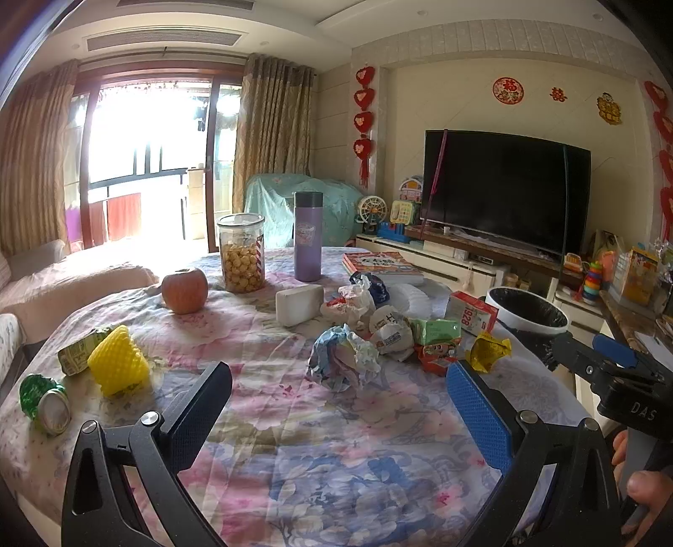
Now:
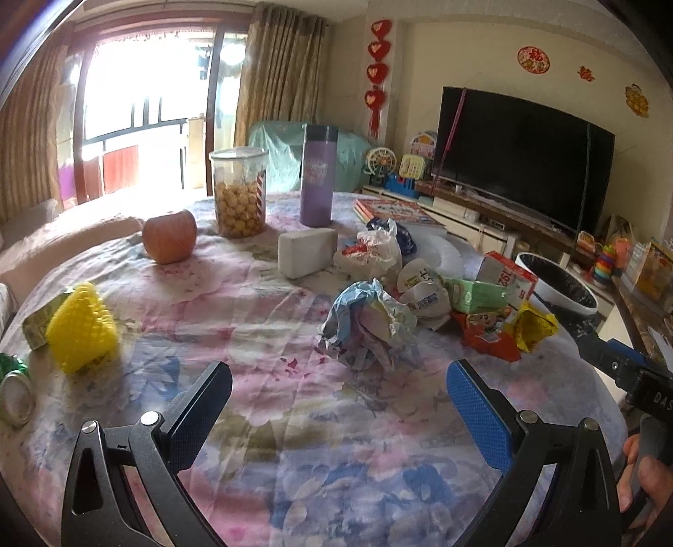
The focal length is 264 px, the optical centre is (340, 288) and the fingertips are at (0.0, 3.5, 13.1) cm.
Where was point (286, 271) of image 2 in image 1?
[282, 321]
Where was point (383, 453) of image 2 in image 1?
[353, 448]
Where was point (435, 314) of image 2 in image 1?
[401, 348]
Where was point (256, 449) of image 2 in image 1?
[261, 445]
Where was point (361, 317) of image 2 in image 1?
[335, 352]
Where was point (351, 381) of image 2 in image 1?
[331, 399]
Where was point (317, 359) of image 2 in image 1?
[307, 385]
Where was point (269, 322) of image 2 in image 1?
[270, 360]
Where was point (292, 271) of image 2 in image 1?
[288, 321]
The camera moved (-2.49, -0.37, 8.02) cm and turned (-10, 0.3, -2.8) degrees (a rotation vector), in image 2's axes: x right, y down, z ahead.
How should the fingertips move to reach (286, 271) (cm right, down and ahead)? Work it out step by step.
In image 1: (282, 321)
Lens distortion: small
With the camera's turn undone = (282, 321) rotated by (10, -0.3, 2.8) degrees = (280, 272)
Shift in x = 280 - 286 = -6 px, too small to triangulate
Depth: about 30.6 cm
Right of the camera = (x - centre x) * depth / focal length = (286 - 340) * 30.6 / 264 = -6.3 cm
Down from the camera = (y - centre y) * depth / focal length = (271 - 288) * 30.6 / 264 = -2.0 cm
Offset = (right, down, depth) - fingertips = (-6.3, -2.0, 30.6) - (0.0, 3.5, 13.1) = (-6.3, -5.5, 17.5) cm
Between the fingers? no
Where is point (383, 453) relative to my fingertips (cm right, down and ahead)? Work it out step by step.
In image 1: (353, 448)
Lens distortion: significant, but it mostly cancels in the depth
With the camera's turn undone = (353, 448) rotated by (10, -0.3, 2.8) degrees = (344, 391)
Shift in y = 391 - 453 = -62 px
Pixels from centre = 391 - 288 = 103 px
Depth = (focal length * move down - pixels from centre * move ahead) / shift = (264 * (-0.37) - 103 * 8.02) / (-62) = (-97.68 - 826.06) / (-62) = -923.74 / (-62) = 14.9 cm
Right of the camera: about 2.9 cm
Down from the camera: about 11.0 cm
Offset = (right, down, depth) - fingertips = (2.9, 11.0, 14.9) - (0.0, 3.5, 13.1) = (2.9, 7.5, 1.8) cm
Between the fingers? no
